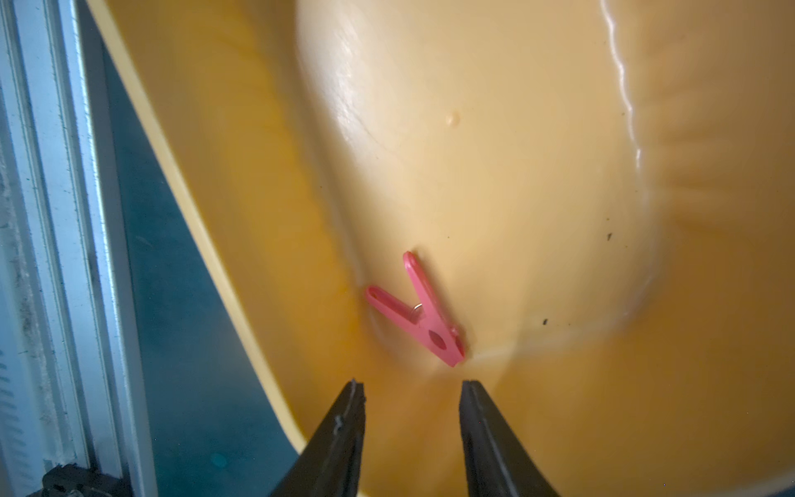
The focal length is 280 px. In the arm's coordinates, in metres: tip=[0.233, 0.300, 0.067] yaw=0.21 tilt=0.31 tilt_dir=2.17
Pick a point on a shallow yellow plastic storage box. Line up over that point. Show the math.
Shallow yellow plastic storage box: pixel (564, 145)
Going straight down, the gripper lands at: (422, 333)
Gap right in the image: about 0.061 m
Gap up in the image: about 0.085 m
Image right, in the arm's axes = (cos(yaw), sin(yaw)) = (cos(0.21), sin(0.21)) = (0.978, 0.208)
Image up, in the arm's axes = (-sin(yaw), cos(yaw)) = (-0.208, 0.978)
Move = gap right * image right + gap up * image up = 0.061 * (0.978, 0.208) + 0.085 * (-0.208, 0.978) = (0.042, 0.096) m
Target = tip + move = (0.233, 0.300) + (0.042, 0.096) = (0.275, 0.396) m
Length of the move = sqrt(0.042^2 + 0.096^2) = 0.105 m
Lined up before the move (within 0.02 m)? 0.105 >= 0.02, so no
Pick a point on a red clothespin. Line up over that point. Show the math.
Red clothespin: pixel (423, 319)
Going straight down, the gripper lands at: (422, 333)
Gap right in the image: about 0.000 m
Gap up in the image: about 0.006 m
Image right, in the arm's axes = (cos(yaw), sin(yaw)) = (cos(0.21), sin(0.21)) = (0.978, 0.208)
Image up, in the arm's axes = (-sin(yaw), cos(yaw)) = (-0.208, 0.978)
Move = gap right * image right + gap up * image up = 0.000 * (0.978, 0.208) + 0.006 * (-0.208, 0.978) = (-0.001, 0.006) m
Target = tip + move = (0.233, 0.300) + (-0.001, 0.006) = (0.232, 0.306) m
Length of the move = sqrt((-0.001)^2 + 0.006^2) = 0.006 m
Lined up before the move (within 0.02 m)? 0.006 < 0.02, so yes
